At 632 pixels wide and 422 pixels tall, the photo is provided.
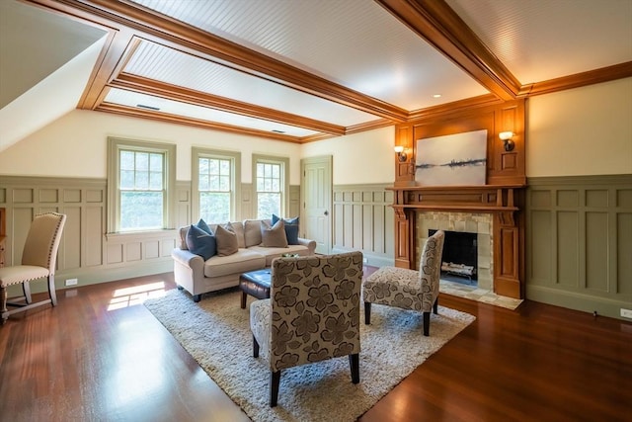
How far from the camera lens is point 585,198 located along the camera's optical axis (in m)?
3.46

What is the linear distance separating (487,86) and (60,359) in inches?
194

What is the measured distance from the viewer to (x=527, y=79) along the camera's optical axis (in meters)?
3.59

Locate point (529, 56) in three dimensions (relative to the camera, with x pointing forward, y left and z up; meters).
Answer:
(2.99, -2.14, 1.55)

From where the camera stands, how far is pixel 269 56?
9.68 feet

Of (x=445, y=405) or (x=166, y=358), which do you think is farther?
(x=166, y=358)

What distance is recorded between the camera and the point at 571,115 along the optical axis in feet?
11.5

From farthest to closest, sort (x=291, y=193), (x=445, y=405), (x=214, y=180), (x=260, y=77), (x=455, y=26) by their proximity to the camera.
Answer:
1. (x=291, y=193)
2. (x=214, y=180)
3. (x=260, y=77)
4. (x=455, y=26)
5. (x=445, y=405)

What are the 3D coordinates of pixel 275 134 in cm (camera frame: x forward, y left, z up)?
(645, 89, 164)

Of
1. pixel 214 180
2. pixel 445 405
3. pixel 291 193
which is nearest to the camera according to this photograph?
pixel 445 405

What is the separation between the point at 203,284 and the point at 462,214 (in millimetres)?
3753

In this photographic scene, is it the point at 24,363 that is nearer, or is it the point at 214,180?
the point at 24,363

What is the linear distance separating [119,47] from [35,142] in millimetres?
2593

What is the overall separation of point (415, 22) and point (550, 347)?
118 inches

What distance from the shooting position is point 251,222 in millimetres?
5062

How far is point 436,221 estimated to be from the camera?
15.5 ft

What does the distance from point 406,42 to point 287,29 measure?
3.52ft

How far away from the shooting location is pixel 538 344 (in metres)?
2.74

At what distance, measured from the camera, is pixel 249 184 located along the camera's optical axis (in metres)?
6.21

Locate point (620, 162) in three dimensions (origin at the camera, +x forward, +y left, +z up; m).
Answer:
(3.23, -3.30, 0.52)

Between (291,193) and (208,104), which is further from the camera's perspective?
(291,193)

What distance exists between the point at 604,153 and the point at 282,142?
532cm

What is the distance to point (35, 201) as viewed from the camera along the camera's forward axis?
4.06m
